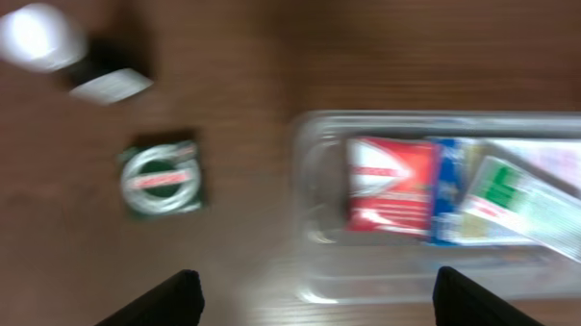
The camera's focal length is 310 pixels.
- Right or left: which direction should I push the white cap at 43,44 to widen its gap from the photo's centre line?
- left
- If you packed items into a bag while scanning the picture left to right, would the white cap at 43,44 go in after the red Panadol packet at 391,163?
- no
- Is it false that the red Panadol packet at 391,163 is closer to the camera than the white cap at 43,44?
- yes
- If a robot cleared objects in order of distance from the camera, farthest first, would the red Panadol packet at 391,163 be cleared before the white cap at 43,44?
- yes
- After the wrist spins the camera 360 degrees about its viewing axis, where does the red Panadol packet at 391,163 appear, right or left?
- right
